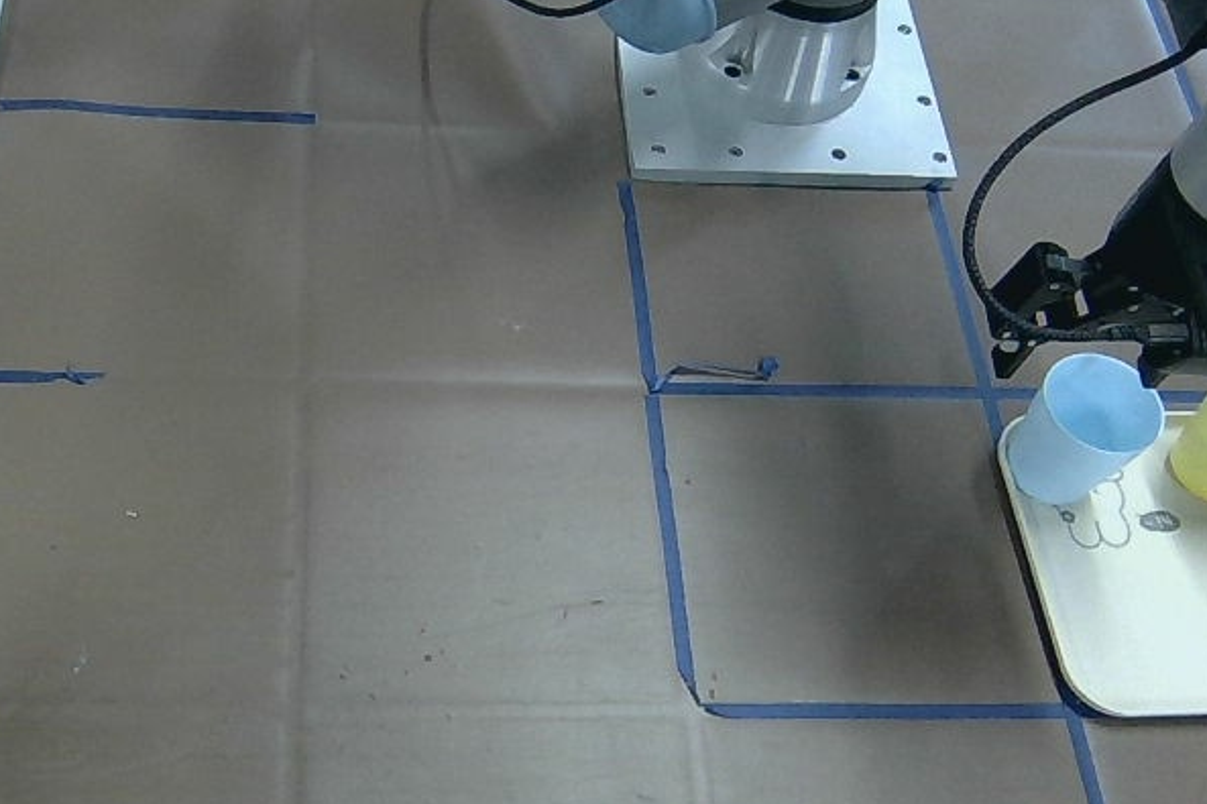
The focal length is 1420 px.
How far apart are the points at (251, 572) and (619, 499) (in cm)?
24.7
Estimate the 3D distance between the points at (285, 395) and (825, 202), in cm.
44.7
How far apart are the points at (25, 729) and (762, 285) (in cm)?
59.9
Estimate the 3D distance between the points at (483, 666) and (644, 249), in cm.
35.7
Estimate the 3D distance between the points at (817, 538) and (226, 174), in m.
0.502
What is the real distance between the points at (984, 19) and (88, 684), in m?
0.913
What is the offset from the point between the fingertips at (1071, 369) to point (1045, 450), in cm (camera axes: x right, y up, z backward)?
0.3, -4.8, -4.2
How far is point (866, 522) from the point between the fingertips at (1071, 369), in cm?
15.8
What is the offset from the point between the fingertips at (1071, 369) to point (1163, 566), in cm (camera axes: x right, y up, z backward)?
9.2, -12.3, -6.9
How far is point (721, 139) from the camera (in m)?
1.088
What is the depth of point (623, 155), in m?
1.090
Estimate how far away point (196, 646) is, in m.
0.871
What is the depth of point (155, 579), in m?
0.896
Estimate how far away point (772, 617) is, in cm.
90.3
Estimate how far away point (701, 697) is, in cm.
86.9
